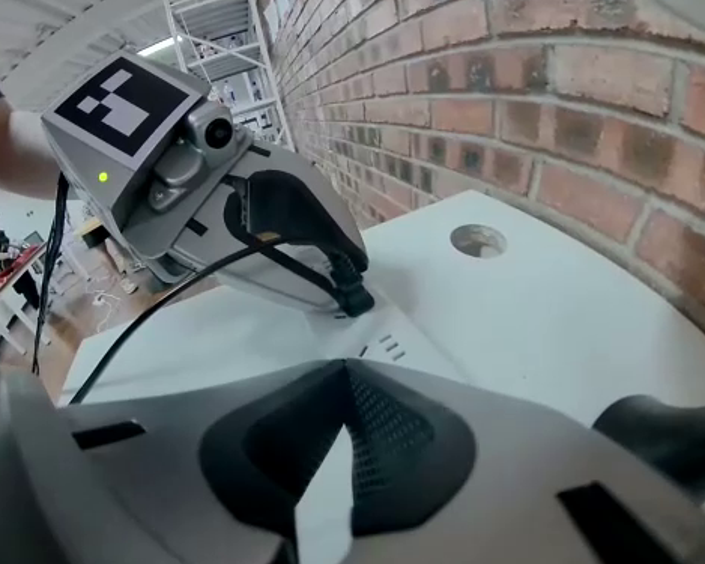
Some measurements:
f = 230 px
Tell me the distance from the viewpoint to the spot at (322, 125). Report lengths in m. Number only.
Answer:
0.774
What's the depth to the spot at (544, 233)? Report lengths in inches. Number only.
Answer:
7.9
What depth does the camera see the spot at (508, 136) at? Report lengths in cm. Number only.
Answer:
20.0
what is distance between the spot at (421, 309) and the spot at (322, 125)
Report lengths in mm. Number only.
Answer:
901
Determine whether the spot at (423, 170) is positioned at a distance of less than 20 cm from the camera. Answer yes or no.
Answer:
No
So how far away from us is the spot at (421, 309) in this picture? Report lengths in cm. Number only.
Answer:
17.5
